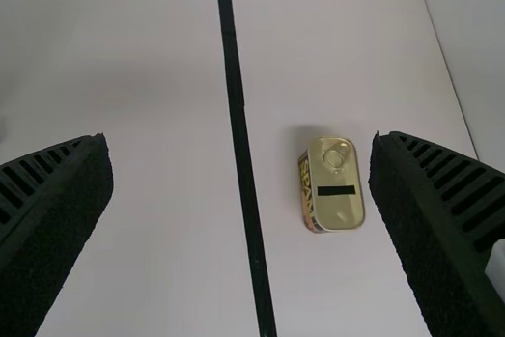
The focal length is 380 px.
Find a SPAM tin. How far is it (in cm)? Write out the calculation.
Pixel: (334, 211)
Opposite edges: (326, 137), (335, 230)
Apparent span = √((335 - 326)² + (230 - 137)²) = 93 px
Physical span ≈ 9.9 cm
Depth = focal length × physical span / apparent span = 380 × 9.9 / 93 = 40.5 cm
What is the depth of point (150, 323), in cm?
36.1
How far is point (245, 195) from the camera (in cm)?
42.4
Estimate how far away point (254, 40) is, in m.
0.501
